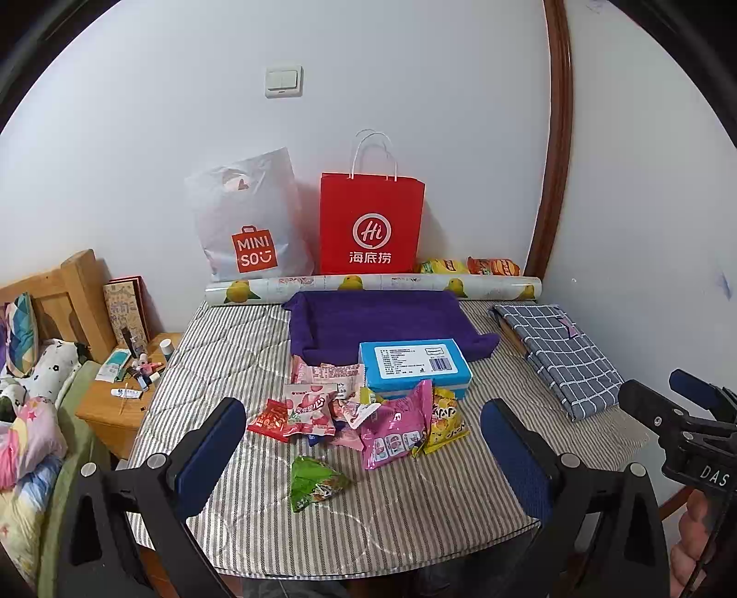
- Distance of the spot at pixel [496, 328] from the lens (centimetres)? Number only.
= 60.5
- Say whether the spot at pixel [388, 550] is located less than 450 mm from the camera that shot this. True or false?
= True.
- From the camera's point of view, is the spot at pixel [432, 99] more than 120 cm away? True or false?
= False.
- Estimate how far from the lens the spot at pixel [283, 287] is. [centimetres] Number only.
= 58.9
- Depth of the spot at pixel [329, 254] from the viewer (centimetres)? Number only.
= 63.0
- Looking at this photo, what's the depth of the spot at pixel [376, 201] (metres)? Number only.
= 0.569
